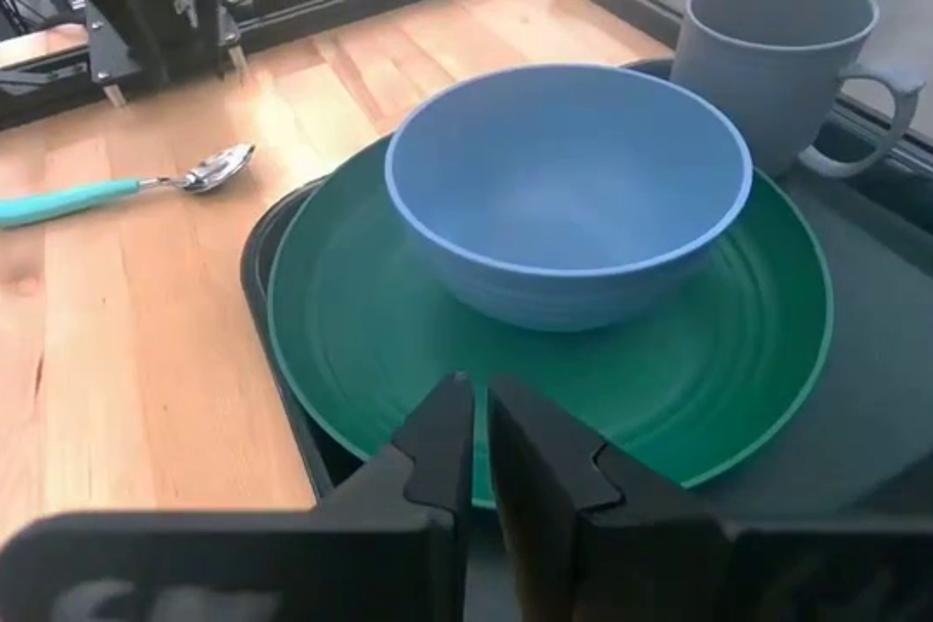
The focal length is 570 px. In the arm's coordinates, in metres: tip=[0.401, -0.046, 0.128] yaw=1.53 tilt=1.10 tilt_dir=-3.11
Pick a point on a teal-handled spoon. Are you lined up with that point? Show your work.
Teal-handled spoon: pixel (7, 213)
Spot straight below the gripper: (507, 592)
Offset right in the image: about -0.313 m
Offset up in the image: about 0.239 m
Image right, in the arm's axes = (cos(yaw), sin(yaw)) = (cos(1.53), sin(1.53)) = (0.041, 0.999)
Image up, in the arm's axes = (-sin(yaw), cos(yaw)) = (-0.999, 0.041)
Move = offset right * image right + offset up * image up = -0.313 * (0.041, 0.999) + 0.239 * (-0.999, 0.041) = (-0.252, -0.303) m
New position = tip + move = (0.401, -0.046) + (-0.252, -0.303) = (0.149, -0.349) m
Length of the move = sqrt((-0.252)^2 + (-0.303)^2) = 0.394 m
Lined up (within 0.02 m)? 0.394 >= 0.02, so no
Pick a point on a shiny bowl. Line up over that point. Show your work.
Shiny bowl: pixel (567, 166)
Spot straight below the gripper: (507, 592)
Offset right in the image: about 0.050 m
Offset up in the image: about 0.197 m
Image right, in the arm's axes = (cos(yaw), sin(yaw)) = (cos(1.53), sin(1.53)) = (0.041, 0.999)
Image up, in the arm's axes = (-sin(yaw), cos(yaw)) = (-0.999, 0.041)
Move = offset right * image right + offset up * image up = 0.050 * (0.041, 0.999) + 0.197 * (-0.999, 0.041) = (-0.195, 0.058) m
New position = tip + move = (0.401, -0.046) + (-0.195, 0.058) = (0.206, 0.012) m
Length of the move = sqrt((-0.195)^2 + 0.058^2) = 0.203 m
Lined up to begin with (within 0.02 m)? 0.203 >= 0.02, so no
